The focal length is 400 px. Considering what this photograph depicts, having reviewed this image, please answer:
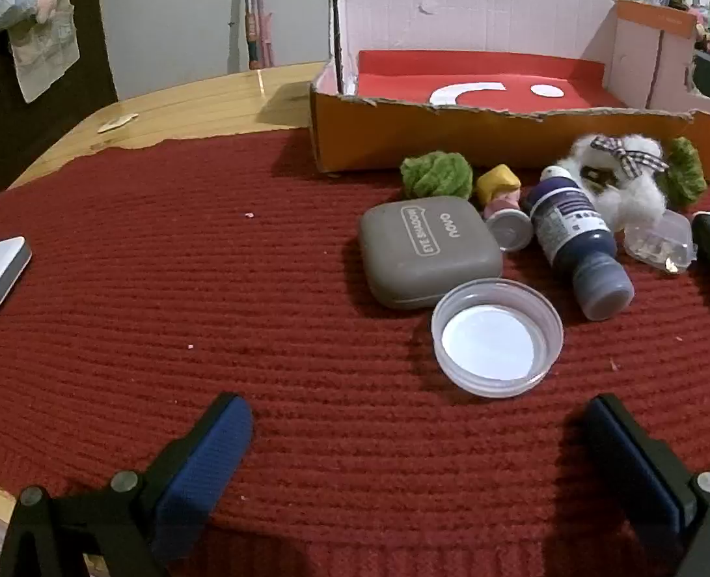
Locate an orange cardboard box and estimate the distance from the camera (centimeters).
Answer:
[515, 134], 17.0 centimeters

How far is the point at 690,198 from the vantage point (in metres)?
0.157

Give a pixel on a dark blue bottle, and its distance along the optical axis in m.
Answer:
[580, 238], 0.124 m

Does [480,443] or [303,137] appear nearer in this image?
[480,443]

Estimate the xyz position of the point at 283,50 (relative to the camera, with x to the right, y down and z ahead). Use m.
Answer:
(-0.273, -0.801, 1.176)

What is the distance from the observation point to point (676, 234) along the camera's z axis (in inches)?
5.18

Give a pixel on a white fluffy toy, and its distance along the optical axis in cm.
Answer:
(619, 171), 14.4 cm

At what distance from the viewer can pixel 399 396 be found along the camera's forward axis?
0.115 m

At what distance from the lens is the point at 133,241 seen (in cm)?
19.1

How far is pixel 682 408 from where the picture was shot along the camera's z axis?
3.67 inches

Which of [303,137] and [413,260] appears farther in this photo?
[303,137]

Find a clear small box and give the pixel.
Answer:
(661, 238)

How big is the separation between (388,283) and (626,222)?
4.15 inches

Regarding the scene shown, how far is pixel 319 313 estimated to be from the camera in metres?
0.143

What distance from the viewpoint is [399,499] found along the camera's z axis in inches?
3.66

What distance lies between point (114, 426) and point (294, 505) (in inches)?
2.81

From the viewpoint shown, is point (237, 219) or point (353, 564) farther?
point (237, 219)

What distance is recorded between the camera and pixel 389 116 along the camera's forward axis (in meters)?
0.175

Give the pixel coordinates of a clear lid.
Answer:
[497,337]

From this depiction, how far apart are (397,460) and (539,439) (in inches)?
1.59

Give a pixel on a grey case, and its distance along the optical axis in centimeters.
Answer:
(427,252), 13.2 centimeters

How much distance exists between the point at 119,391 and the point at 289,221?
10.7 centimetres

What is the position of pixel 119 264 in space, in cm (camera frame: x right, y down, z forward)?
(-12.2, -1.2, 17.9)
